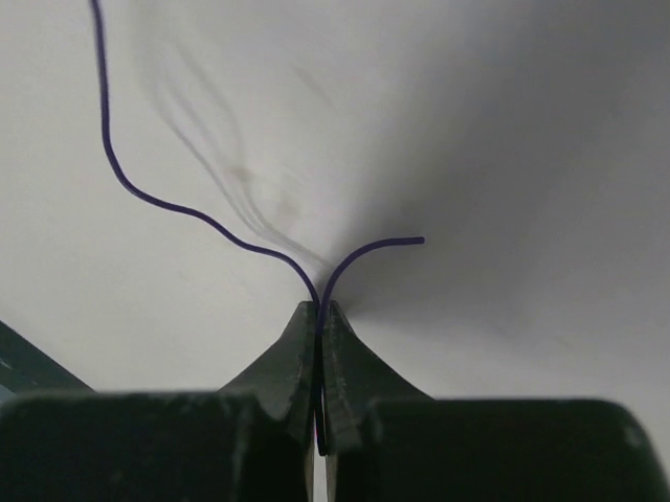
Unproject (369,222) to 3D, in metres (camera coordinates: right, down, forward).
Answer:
(0.008, -0.008, 0.119)

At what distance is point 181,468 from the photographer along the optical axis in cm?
2.9

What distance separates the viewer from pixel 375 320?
5.70 inches

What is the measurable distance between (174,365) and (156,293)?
57mm

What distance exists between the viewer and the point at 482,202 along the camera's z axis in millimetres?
104

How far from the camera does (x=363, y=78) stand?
0.09 metres

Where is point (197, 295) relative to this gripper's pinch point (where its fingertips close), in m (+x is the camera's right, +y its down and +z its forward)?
(-0.046, -0.001, 0.022)

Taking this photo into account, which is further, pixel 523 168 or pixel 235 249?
pixel 235 249

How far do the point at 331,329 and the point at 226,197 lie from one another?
1.99 inches

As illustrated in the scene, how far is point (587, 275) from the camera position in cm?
10.8

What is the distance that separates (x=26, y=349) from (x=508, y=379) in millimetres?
294

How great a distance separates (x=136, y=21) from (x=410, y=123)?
6.8 cm

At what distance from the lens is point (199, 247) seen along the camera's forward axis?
15.1 cm

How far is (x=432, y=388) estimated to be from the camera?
15.8 cm

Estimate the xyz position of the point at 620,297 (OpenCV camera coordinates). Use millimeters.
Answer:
(68, 11, 109)

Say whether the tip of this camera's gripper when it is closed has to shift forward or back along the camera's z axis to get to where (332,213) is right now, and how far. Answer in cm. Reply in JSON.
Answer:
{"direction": "back", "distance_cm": 2.7}

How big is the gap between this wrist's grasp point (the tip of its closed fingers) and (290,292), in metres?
0.009

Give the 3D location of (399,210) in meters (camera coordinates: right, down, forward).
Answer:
(0.016, -0.010, 0.114)

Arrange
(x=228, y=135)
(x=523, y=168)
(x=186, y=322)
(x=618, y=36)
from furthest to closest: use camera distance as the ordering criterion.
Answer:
(x=186, y=322) → (x=228, y=135) → (x=523, y=168) → (x=618, y=36)

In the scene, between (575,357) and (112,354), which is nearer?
(575,357)

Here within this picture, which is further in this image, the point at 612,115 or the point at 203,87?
the point at 203,87

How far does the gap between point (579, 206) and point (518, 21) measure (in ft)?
0.13

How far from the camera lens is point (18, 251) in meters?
0.20

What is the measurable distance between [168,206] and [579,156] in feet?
0.38

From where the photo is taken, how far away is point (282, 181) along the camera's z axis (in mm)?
120

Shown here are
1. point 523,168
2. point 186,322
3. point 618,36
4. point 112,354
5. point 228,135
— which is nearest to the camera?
point 618,36

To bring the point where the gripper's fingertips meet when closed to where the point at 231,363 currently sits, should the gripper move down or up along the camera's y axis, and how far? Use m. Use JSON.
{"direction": "down", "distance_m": 0.032}
